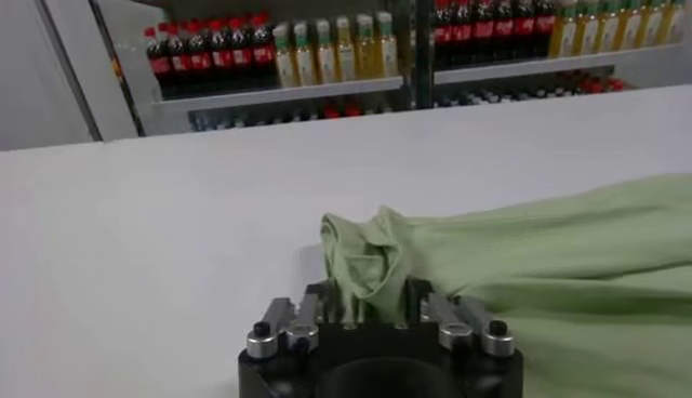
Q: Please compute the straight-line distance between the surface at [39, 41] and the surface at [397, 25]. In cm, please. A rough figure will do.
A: The actual distance between the surface at [39, 41] and the surface at [397, 25] is close to 174 centimetres.
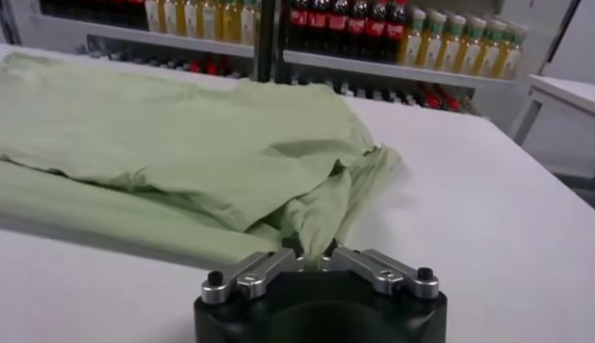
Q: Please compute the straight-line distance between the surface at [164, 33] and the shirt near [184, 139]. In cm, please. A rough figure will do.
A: The actual distance between the surface at [164, 33] and the shirt near [184, 139] is close to 108 centimetres.
